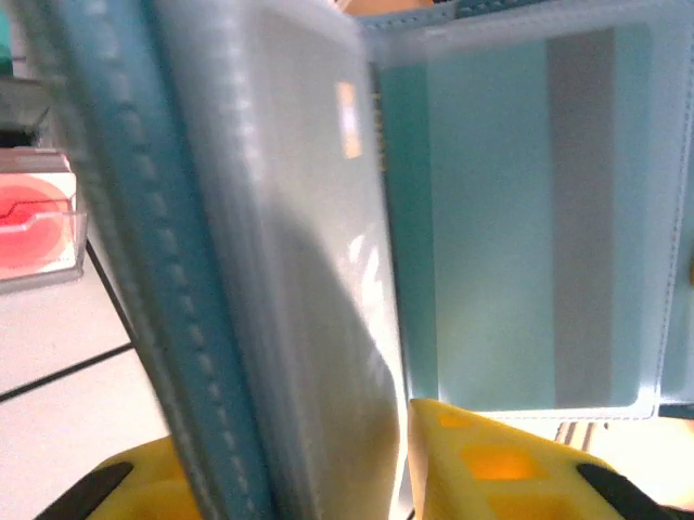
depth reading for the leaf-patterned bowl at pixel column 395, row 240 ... Not found
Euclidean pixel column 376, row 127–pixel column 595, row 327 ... 7.0 centimetres
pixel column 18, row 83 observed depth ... 20.4 centimetres
